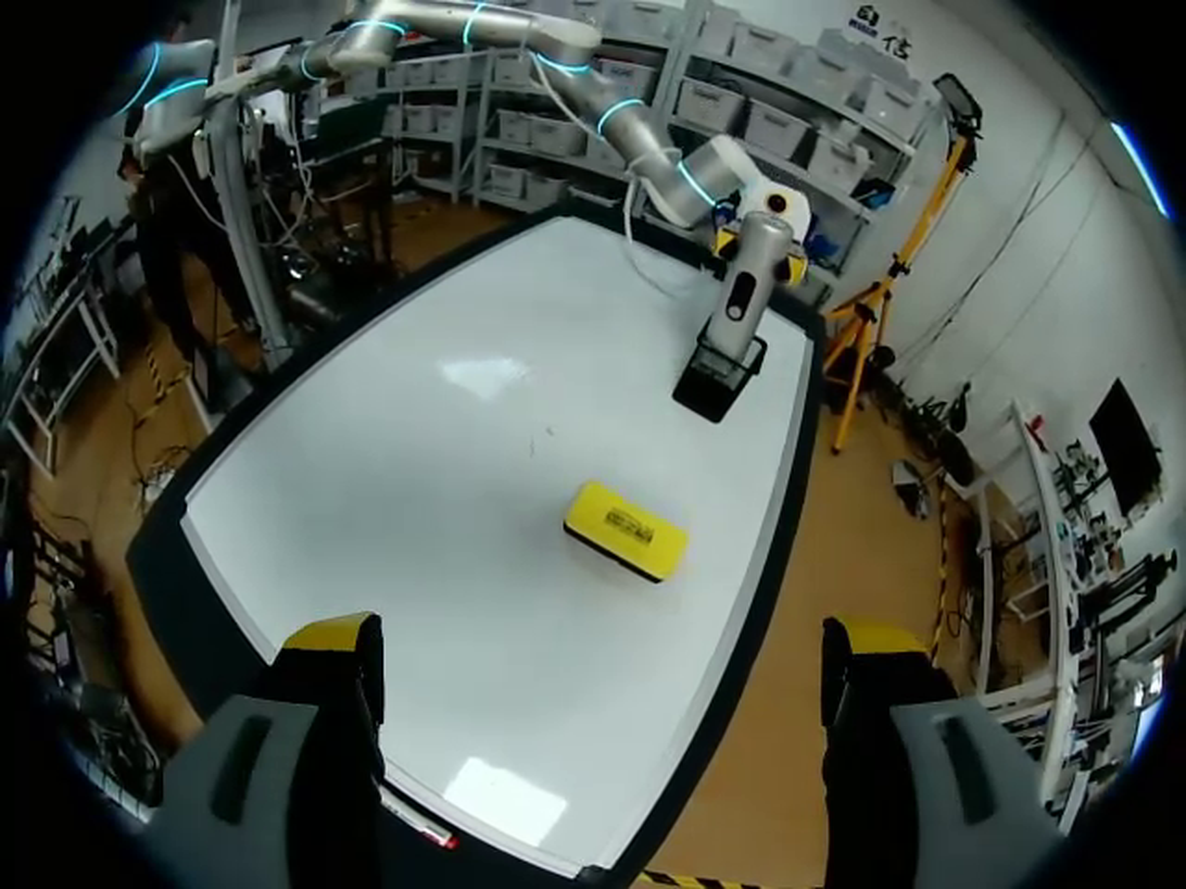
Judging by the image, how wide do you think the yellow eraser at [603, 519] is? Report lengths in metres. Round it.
0.05 m

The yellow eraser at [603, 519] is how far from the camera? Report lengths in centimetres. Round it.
35 cm

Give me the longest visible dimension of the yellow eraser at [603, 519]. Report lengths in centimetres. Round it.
11 cm

